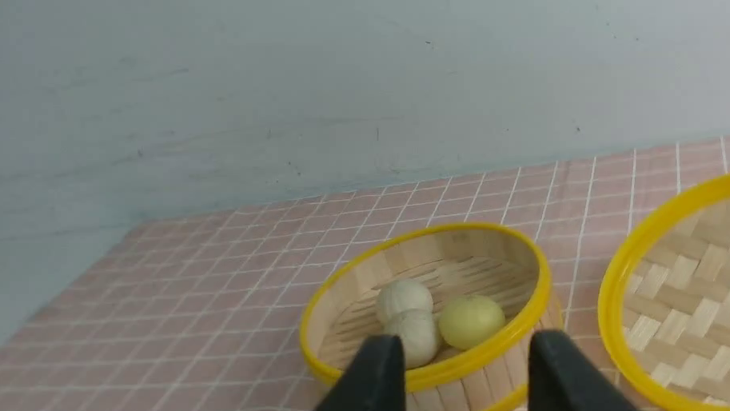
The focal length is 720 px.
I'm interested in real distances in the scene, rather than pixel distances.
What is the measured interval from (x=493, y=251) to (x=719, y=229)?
20.6 cm

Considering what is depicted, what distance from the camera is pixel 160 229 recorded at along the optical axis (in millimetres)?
1182

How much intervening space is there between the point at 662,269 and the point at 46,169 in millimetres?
1032

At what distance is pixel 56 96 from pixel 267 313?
57.8 cm

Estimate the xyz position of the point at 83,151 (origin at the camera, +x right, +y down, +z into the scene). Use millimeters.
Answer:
(-448, -87, 1215)

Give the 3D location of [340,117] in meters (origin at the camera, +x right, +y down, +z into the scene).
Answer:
(-0.033, -0.120, 0.993)

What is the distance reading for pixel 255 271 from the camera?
931mm

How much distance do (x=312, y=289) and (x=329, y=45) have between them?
1.041 feet

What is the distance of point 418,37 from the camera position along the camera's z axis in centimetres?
88.4

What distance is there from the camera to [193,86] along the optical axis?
1058mm

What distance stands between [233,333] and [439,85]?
0.386 m

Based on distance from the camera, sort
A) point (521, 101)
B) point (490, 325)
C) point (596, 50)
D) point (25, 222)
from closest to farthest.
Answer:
point (490, 325)
point (596, 50)
point (521, 101)
point (25, 222)

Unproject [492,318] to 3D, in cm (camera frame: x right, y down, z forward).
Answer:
(10.3, 9.2, 58.0)

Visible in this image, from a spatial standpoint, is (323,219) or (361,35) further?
(323,219)

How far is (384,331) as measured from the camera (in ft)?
2.145

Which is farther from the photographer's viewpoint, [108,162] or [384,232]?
[108,162]

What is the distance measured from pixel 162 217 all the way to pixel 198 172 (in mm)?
125

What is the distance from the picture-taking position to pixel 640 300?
0.595 metres

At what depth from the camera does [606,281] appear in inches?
24.01

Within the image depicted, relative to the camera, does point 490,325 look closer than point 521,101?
Yes

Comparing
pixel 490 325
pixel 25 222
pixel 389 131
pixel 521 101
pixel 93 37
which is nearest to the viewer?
pixel 490 325

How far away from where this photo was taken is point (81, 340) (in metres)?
0.927

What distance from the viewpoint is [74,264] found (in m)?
1.174
